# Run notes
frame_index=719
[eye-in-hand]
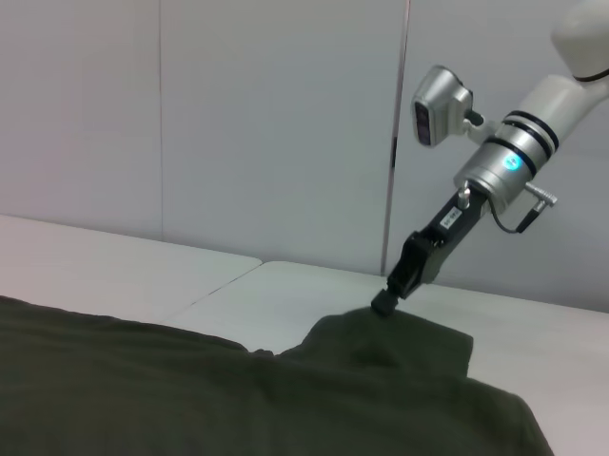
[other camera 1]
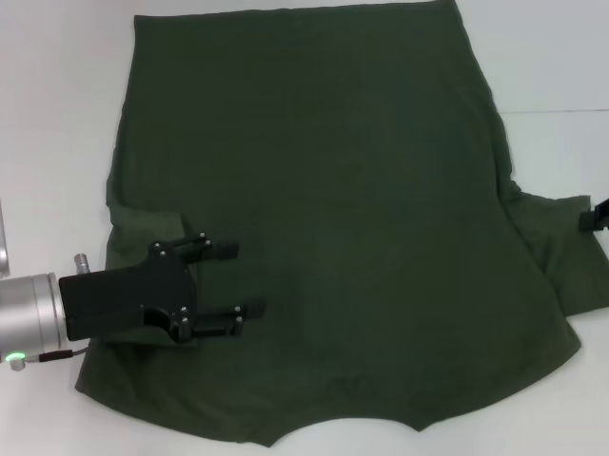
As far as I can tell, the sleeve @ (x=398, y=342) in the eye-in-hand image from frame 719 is 57.5 cm from the camera.
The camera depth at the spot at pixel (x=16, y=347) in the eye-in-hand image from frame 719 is 55.0 cm.
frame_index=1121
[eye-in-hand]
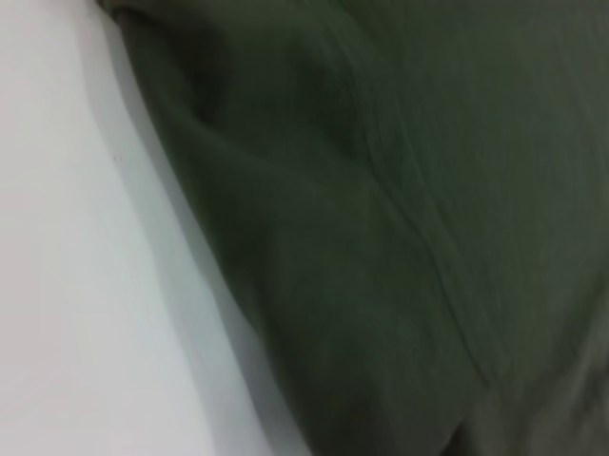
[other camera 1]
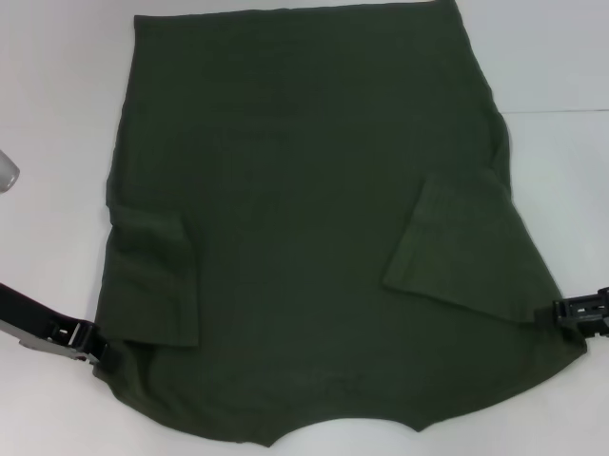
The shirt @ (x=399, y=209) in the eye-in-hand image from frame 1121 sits 21.8 cm from the camera.
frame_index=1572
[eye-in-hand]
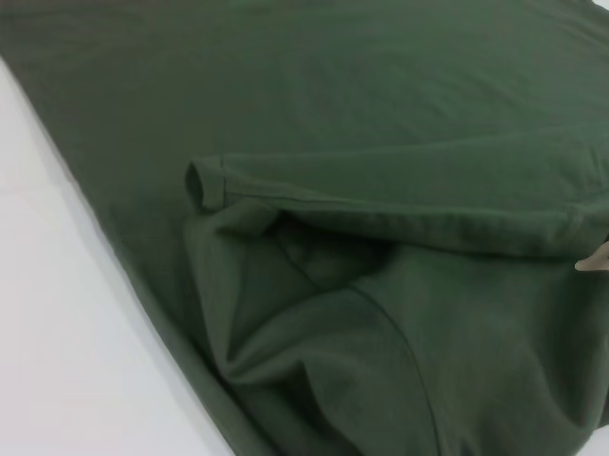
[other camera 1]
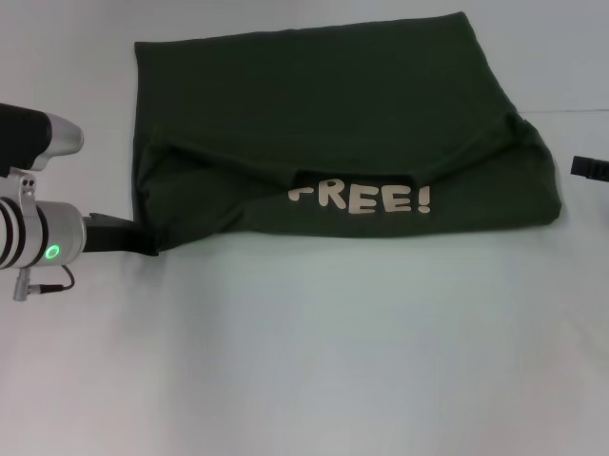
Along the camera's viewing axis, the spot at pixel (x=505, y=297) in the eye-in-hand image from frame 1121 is 24.2 cm out.
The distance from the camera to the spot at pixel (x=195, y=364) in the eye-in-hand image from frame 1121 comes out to 17.5 cm.
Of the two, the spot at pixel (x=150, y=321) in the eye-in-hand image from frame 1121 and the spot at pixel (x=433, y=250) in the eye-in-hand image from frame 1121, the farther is the spot at pixel (x=433, y=250) in the eye-in-hand image from frame 1121.
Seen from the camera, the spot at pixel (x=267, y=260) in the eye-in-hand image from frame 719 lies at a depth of 90.3 cm.
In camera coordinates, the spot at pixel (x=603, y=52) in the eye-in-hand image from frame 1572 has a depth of 47.2 cm.
